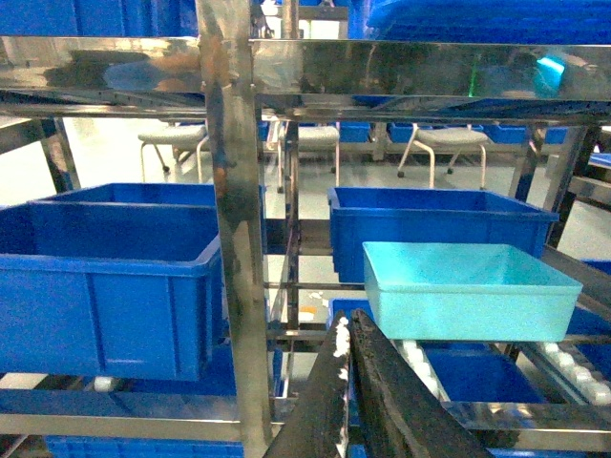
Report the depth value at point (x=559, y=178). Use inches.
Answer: 41.5 in
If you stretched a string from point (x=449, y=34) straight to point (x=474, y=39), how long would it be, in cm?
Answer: 2.2 cm
